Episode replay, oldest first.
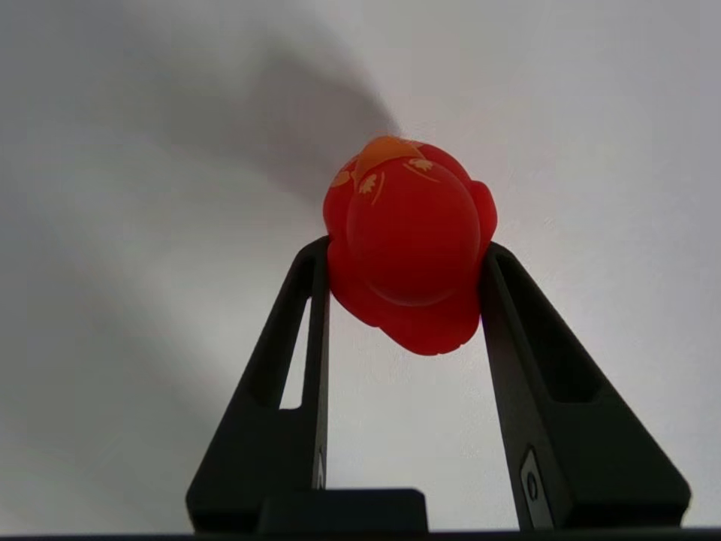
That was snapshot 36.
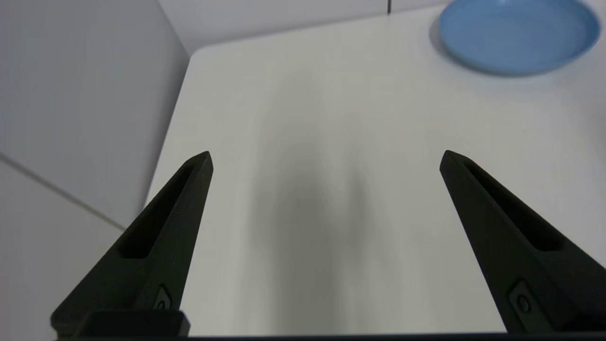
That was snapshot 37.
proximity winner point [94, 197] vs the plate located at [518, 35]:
Point [94, 197]
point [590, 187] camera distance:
315 millimetres
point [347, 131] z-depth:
414 millimetres
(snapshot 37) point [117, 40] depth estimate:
404 millimetres
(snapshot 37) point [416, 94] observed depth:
429 millimetres
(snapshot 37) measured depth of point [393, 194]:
350 millimetres
